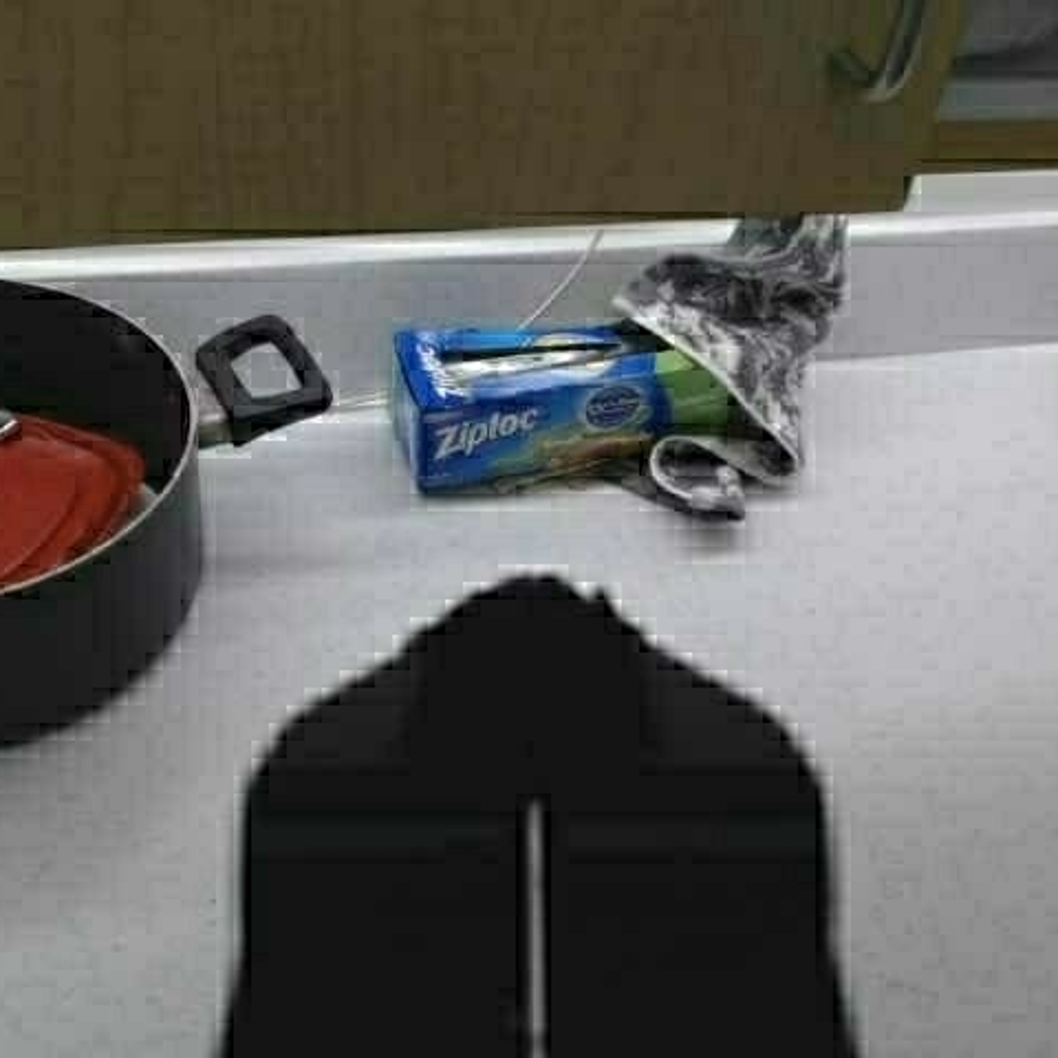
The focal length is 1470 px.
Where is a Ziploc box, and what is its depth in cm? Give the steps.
Position in the image: (490, 406)
Edges: (391, 412), (730, 398)
Apparent size = sqrt((730 - 391)**2 + (412 - 398)**2) = 339 px
Real size ~ 18.6 cm
Depth = focal length * real size / apparent size = 1470 * 18.6 / 339 = 80.7 cm
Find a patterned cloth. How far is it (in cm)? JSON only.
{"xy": [750, 309], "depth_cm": 81.2}
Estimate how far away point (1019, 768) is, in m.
0.701
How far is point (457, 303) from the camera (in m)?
0.807
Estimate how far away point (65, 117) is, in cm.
35.1
